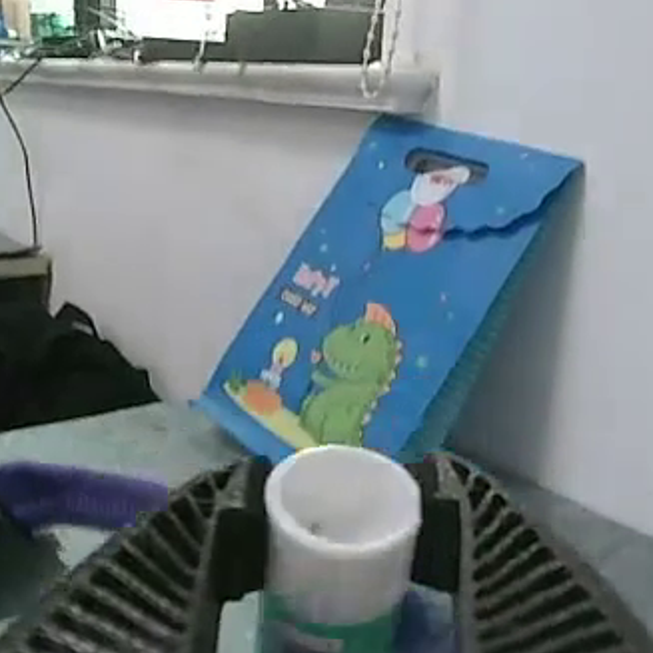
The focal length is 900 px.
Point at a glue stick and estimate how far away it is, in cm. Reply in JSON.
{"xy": [336, 570], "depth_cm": 11.1}
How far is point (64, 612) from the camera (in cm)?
8.6
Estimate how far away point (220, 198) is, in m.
0.874
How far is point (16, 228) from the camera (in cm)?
128.8
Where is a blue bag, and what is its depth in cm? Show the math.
Pixel: (390, 294)
Endpoints: (313, 436), (464, 135)
Apparent span = √((464 - 313)² + (436 - 135)²) = 337 px
True span ≈ 22.9 cm
Depth = focal length · true span / apparent span = 900 · 22.9 / 337 = 61.2 cm
